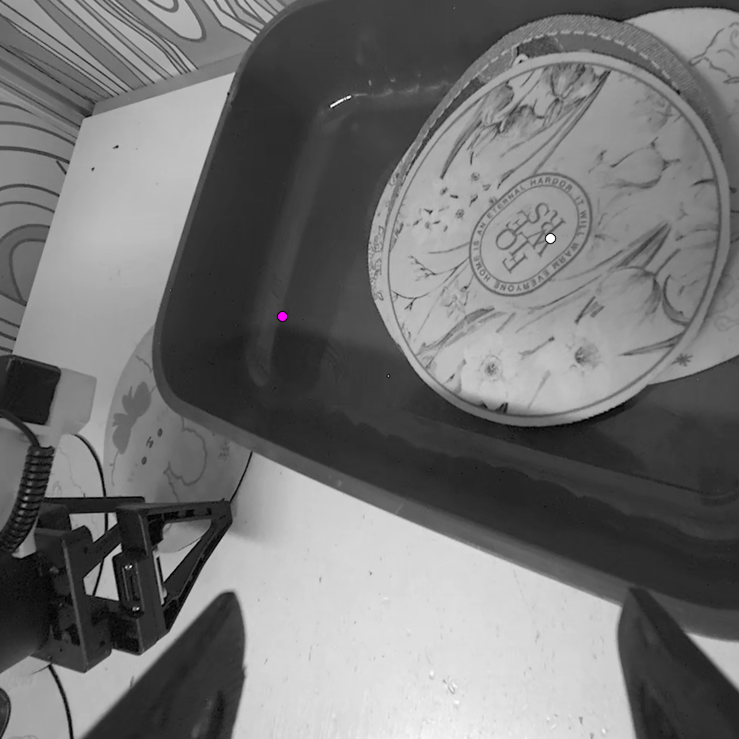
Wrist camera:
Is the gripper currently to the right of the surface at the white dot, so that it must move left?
no
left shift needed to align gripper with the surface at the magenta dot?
yes
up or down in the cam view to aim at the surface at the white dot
up
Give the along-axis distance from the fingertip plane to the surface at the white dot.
about 17.8 cm
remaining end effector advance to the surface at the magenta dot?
about 25.7 cm
